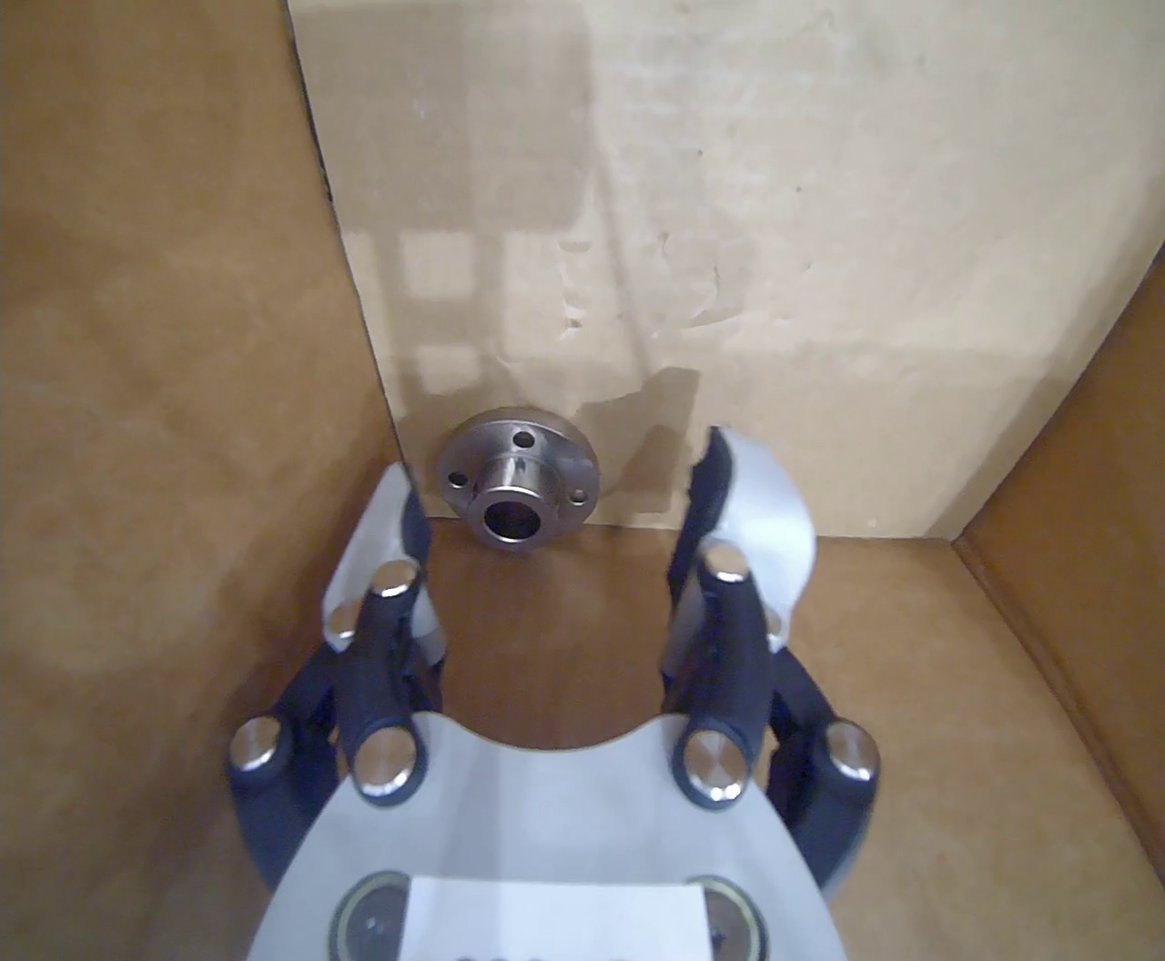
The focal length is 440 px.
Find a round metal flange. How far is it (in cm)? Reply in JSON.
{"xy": [518, 489], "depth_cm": 14.4}
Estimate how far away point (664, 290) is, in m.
0.12
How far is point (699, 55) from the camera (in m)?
0.09
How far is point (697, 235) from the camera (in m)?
0.11
